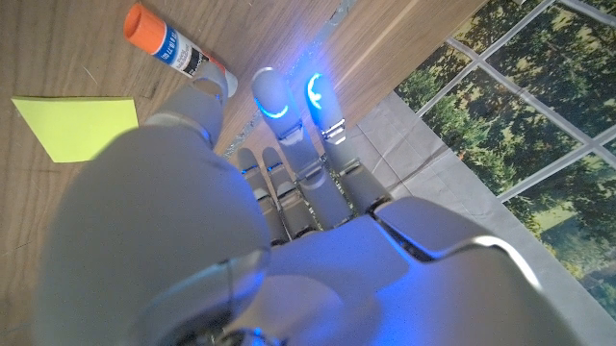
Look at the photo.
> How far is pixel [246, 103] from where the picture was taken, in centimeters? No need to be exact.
around 29 centimeters
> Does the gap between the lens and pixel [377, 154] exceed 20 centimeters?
yes
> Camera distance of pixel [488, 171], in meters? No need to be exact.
around 0.37 meters
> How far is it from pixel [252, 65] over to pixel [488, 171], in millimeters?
around 411 millimeters
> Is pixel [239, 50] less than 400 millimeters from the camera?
yes
